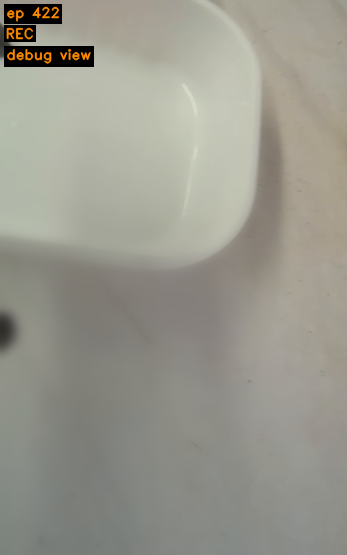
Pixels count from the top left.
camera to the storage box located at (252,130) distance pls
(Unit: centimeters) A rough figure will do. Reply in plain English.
The storage box located at (252,130) appears at a camera distance of 18 centimeters.
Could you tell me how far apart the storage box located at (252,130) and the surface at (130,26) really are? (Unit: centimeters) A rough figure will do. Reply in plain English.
A string stretched from the storage box located at (252,130) to the surface at (130,26) would measure 10 centimeters.
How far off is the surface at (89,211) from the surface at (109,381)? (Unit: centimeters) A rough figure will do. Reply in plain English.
The 3D distance between the surface at (109,381) and the surface at (89,211) comes to 10 centimeters.
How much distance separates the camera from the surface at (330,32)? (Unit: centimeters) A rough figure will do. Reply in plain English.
Measured from the camera, the surface at (330,32) is 29 centimeters away.
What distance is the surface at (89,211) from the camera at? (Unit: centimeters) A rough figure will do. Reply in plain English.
The surface at (89,211) sits 22 centimeters from the camera.
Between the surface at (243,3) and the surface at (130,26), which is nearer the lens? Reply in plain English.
Depth-wise, of the surface at (130,26) and the surface at (243,3), the nearer is the surface at (130,26).
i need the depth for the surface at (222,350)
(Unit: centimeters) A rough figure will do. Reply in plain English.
The surface at (222,350) appears at a camera distance of 24 centimeters.
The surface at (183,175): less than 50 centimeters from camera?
Yep.
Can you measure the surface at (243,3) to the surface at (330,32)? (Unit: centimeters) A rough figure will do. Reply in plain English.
The distance separating the surface at (243,3) and the surface at (330,32) is roughly 9 centimeters.
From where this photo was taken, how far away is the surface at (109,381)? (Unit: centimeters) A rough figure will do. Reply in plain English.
In this image, the depth of the surface at (109,381) is roughly 22 centimeters.
